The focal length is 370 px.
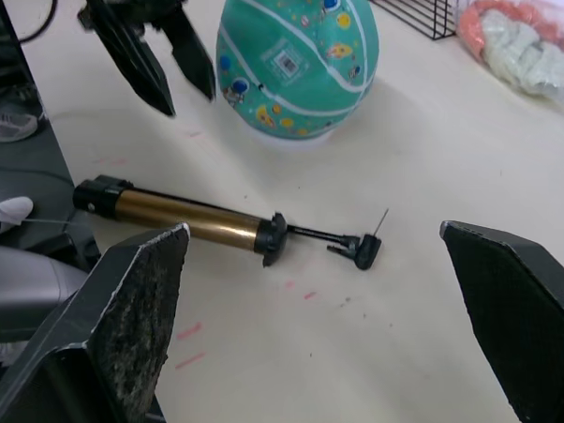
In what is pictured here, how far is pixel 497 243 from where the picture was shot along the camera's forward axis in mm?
78

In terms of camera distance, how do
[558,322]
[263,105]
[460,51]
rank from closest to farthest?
[558,322]
[263,105]
[460,51]

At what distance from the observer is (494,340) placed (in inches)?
3.13

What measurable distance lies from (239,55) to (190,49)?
0.068m

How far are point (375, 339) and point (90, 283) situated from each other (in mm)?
254

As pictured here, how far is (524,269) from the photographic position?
7.0cm

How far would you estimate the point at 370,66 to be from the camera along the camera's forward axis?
1.157 feet

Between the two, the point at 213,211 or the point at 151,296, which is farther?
the point at 213,211

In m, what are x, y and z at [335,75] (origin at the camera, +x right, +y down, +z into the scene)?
(0.048, -0.122, 0.326)

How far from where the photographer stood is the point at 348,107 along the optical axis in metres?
0.357

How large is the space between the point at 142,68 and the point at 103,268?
0.220 meters

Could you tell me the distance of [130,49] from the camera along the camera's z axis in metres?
0.243

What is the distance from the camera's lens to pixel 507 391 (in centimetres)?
7.6

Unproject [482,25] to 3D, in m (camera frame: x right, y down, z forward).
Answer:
(0.298, -0.275, 0.535)

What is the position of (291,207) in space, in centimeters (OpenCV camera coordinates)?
(0.9, -0.4, 35.1)

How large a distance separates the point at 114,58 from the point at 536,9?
62.0 cm

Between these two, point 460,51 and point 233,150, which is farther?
point 460,51

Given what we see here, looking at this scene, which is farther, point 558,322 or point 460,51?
point 460,51

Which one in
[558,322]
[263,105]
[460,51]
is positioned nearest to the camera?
[558,322]

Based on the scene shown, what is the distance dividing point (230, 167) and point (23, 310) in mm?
310

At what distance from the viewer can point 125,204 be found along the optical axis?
30.9cm

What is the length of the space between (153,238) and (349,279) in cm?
25.2

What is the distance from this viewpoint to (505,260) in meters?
0.075
